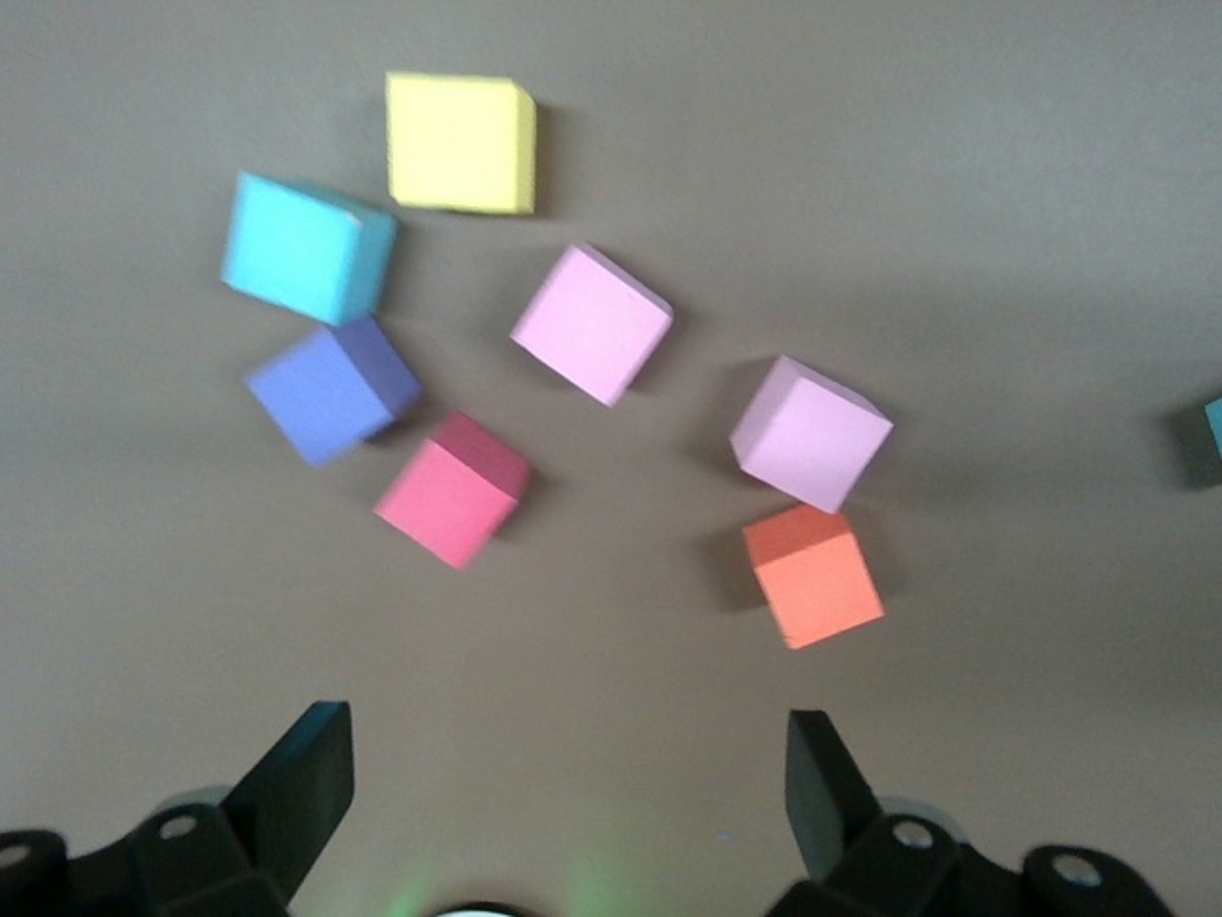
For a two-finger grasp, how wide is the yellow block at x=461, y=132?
about 7.4 centimetres
